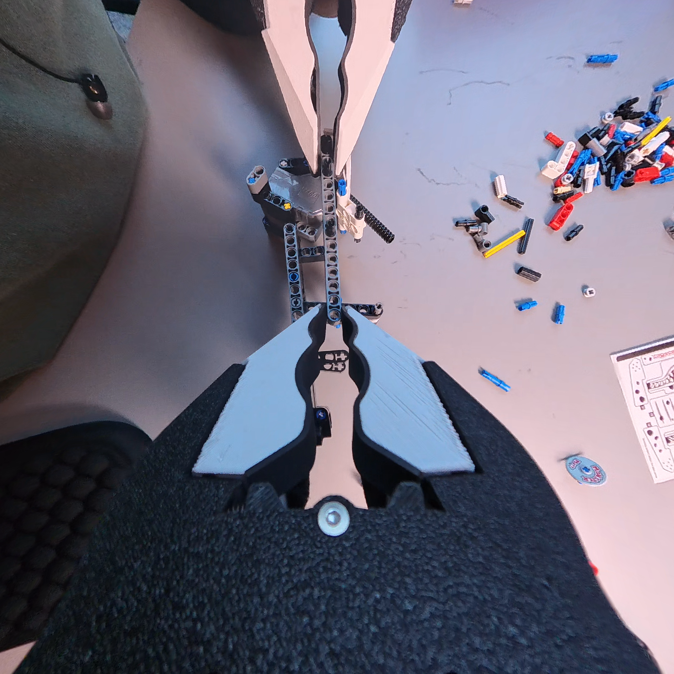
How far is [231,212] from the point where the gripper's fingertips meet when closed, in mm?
143

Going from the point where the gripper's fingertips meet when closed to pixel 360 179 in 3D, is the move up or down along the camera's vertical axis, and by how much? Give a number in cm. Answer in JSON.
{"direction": "up", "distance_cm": 11.7}

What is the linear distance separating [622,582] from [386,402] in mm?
303

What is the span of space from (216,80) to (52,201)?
0.536ft

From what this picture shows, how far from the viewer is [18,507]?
0.18 meters

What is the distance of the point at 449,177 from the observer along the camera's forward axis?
0.24 meters

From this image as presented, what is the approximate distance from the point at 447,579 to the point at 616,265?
312mm

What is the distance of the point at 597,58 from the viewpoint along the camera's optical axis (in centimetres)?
25.1

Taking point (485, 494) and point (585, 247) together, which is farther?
point (585, 247)

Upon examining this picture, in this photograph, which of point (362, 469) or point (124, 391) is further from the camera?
point (124, 391)

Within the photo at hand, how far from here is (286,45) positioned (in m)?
0.14

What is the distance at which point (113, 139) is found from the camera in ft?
0.66

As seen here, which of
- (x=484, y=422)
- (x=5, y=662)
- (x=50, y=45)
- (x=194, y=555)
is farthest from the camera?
(x=5, y=662)

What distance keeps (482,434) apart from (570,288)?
0.783ft

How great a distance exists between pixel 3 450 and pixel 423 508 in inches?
11.07

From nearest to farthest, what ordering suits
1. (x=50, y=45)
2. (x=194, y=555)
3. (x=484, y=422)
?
(x=194, y=555), (x=484, y=422), (x=50, y=45)

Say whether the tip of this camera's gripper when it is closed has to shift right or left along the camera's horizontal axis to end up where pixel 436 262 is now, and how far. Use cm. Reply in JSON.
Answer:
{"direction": "right", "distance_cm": 8.3}

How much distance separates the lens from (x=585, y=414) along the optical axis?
22.9cm

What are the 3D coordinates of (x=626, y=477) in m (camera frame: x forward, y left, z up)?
(0.227, -0.232, -0.112)

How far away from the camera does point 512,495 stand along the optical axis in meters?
0.06

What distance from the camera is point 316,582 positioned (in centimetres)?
4.4

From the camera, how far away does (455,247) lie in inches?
9.28

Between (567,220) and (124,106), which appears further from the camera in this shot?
(567,220)

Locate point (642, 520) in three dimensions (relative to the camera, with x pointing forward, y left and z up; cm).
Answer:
(22.5, -24.3, -14.5)

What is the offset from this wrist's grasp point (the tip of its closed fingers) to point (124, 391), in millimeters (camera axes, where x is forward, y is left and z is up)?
(60, 160, -55)

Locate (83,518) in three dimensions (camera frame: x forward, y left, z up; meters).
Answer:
(0.186, 0.167, -0.119)

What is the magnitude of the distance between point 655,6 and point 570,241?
0.25 metres
